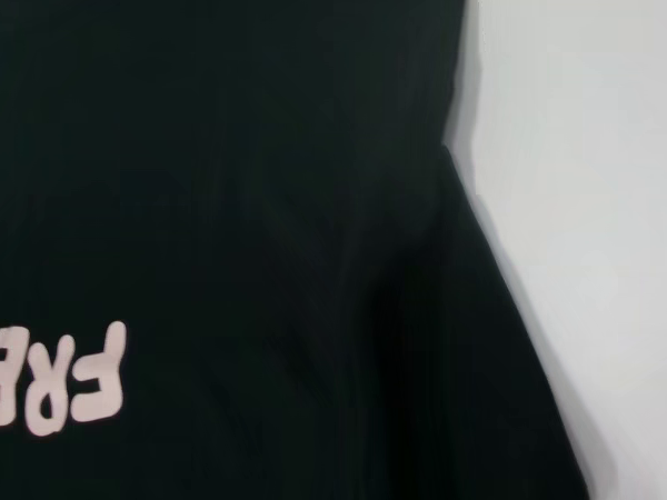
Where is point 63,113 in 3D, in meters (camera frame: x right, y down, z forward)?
(-0.165, -0.084, 0.418)

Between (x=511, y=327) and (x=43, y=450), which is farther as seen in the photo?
(x=43, y=450)

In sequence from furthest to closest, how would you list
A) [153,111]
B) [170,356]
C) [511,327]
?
1. [153,111]
2. [170,356]
3. [511,327]

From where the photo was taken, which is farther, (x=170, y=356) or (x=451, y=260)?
(x=170, y=356)

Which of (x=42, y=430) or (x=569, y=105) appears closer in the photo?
(x=569, y=105)

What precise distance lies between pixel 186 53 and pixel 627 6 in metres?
0.227

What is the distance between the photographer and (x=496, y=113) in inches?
10.58

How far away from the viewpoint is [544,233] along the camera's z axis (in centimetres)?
24.4

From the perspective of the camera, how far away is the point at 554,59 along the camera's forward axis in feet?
0.862

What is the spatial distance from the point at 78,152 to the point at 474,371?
274 mm

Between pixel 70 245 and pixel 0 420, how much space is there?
10.0 cm

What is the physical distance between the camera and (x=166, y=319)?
32.4 cm

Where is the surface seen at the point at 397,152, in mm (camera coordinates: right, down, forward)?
(27, -41, 281)

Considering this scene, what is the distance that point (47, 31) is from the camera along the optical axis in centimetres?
45.6

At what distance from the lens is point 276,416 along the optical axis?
0.276m

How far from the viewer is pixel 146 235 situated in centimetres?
34.8

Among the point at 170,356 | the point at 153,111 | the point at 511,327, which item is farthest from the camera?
the point at 153,111

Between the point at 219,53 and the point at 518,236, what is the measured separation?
198mm

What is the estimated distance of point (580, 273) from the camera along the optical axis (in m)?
0.233

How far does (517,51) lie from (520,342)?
118 mm

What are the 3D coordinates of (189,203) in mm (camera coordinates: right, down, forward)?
(-72, -23, 339)

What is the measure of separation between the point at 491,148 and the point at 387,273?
0.064 metres

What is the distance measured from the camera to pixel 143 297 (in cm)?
33.6
